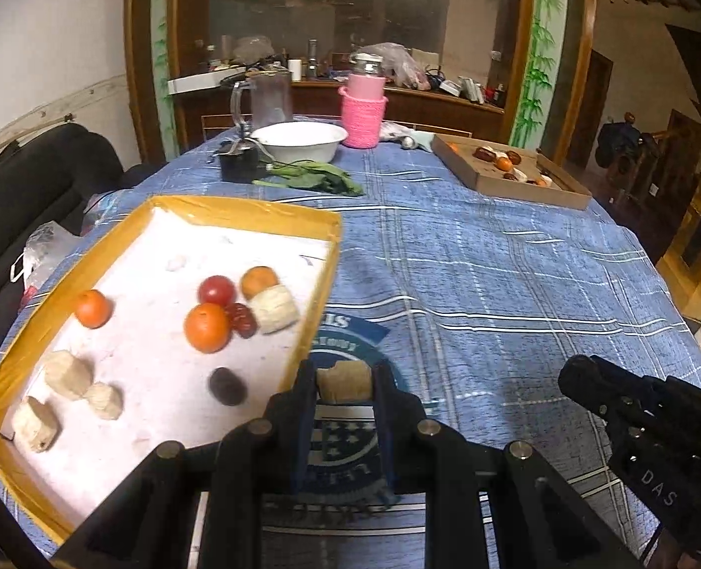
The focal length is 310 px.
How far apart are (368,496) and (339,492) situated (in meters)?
0.017

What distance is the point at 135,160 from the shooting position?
3.807 ft

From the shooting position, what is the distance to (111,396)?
14.9 cm

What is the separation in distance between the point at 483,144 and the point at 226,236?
56.8 cm

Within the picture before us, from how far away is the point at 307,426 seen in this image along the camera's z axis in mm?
81

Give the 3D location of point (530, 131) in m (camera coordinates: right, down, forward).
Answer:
(0.724, -0.614, 0.959)

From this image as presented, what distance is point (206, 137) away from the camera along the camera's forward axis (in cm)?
99.7

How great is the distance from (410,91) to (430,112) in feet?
0.306

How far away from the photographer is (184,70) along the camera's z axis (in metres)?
0.836

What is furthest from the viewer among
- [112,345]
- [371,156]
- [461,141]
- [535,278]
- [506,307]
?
[461,141]

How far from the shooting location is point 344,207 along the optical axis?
0.337 meters

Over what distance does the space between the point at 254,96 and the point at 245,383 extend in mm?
507

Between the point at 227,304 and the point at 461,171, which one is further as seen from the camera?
the point at 461,171

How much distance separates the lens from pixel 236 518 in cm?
4.3

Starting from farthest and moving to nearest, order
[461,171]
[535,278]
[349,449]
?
[461,171]
[535,278]
[349,449]

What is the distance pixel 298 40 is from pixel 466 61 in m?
0.651

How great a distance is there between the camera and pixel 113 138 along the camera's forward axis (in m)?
0.994

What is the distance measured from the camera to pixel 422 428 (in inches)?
2.90

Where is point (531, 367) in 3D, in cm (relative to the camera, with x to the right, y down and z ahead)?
(14.9, 6.8, 21.3)

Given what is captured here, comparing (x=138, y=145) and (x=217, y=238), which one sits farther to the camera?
(x=138, y=145)

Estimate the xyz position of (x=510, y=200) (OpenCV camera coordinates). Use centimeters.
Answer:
(26.5, -14.0, 44.5)

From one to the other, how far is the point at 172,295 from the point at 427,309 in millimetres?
222

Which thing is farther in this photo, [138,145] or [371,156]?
[138,145]
